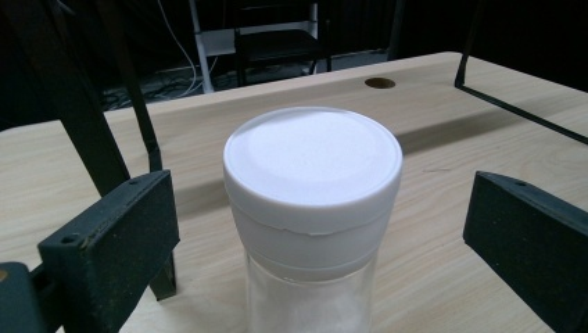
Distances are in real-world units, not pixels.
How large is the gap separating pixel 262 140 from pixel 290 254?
0.04 m

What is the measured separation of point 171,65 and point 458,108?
2.05m

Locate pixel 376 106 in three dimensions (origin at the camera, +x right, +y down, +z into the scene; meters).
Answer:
(0.117, -0.086, 0.427)

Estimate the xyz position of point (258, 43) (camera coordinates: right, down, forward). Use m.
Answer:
(-0.168, -0.588, 1.434)

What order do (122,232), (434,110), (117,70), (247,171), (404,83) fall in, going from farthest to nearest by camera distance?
1. (117,70)
2. (404,83)
3. (434,110)
4. (247,171)
5. (122,232)

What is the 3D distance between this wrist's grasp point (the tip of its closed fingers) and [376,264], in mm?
133

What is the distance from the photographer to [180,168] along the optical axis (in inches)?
12.55

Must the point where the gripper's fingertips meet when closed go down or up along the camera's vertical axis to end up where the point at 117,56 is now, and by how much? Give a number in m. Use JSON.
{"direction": "up", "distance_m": 0.112}

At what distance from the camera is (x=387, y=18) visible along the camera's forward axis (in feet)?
8.20

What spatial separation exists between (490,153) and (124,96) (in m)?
2.18

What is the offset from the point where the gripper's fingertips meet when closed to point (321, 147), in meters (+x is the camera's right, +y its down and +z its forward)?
(-0.001, -0.014, -0.018)

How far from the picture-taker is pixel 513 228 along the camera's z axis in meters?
0.08

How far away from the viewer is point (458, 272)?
21.2cm

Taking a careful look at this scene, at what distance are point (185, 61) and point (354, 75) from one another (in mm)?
1849

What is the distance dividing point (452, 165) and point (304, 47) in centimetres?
121.2

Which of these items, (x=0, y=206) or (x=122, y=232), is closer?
(x=122, y=232)

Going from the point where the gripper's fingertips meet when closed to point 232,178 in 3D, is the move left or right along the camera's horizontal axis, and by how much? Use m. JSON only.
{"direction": "left", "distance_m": 0.027}

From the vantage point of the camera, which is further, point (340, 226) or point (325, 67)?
point (325, 67)

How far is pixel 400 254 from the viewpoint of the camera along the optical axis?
8.87 inches

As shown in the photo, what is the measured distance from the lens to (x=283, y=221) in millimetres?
81

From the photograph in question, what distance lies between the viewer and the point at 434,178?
297 millimetres

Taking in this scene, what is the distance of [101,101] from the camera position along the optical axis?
1.90 m

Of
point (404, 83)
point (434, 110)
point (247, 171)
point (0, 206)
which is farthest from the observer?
point (404, 83)

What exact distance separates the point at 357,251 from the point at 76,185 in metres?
0.32

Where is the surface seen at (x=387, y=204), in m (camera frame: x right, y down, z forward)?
(0.027, 0.011, 0.086)

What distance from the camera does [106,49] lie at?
1855mm

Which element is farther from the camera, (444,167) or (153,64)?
(153,64)
